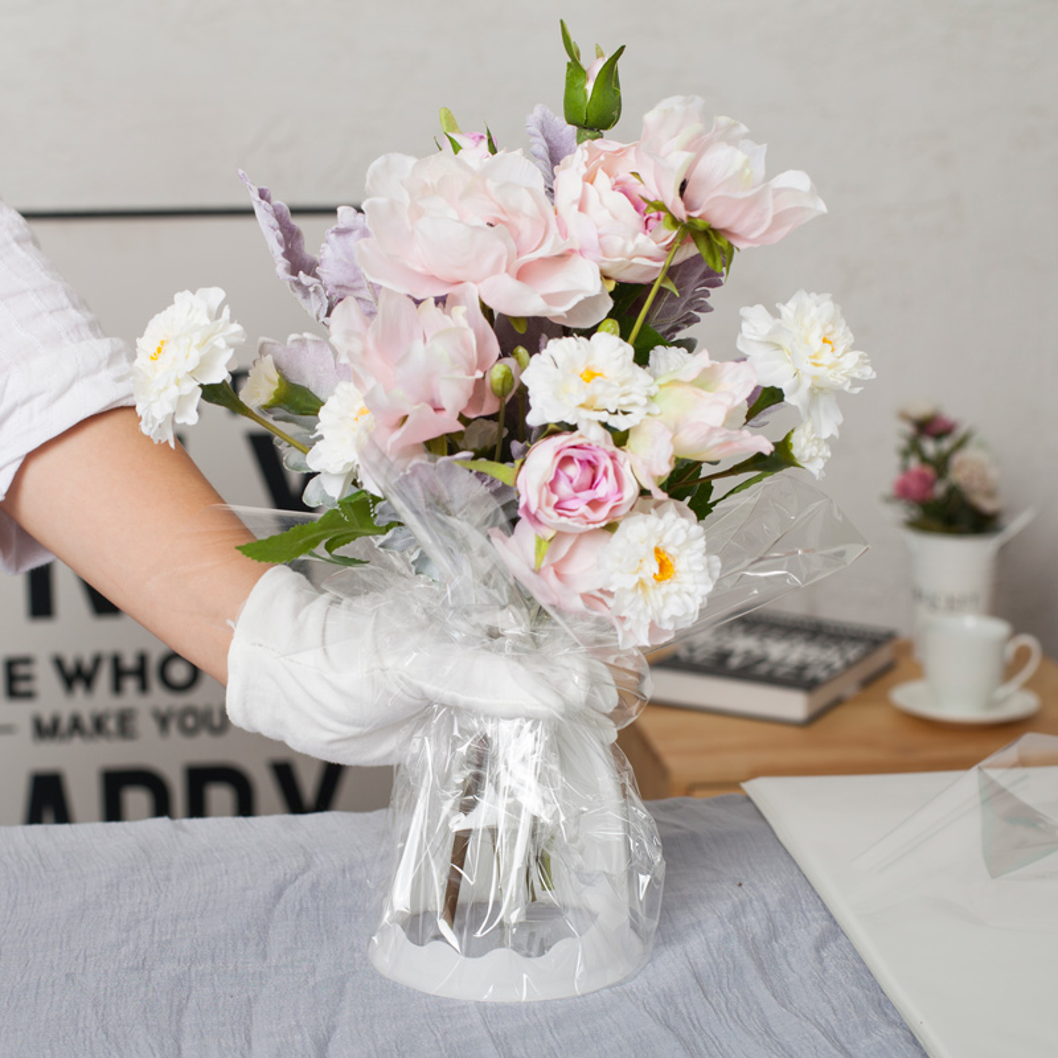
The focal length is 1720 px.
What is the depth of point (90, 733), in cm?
159.1
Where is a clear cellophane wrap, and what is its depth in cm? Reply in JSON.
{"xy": [553, 782], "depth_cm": 80.4}
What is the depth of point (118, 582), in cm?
87.0
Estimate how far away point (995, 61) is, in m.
1.59
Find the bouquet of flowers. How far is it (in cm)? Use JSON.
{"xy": [538, 487], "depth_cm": 72.8}
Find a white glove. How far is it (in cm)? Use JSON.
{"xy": [377, 672], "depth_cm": 80.6}
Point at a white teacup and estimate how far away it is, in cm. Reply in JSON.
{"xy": [974, 661], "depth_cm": 142.3}
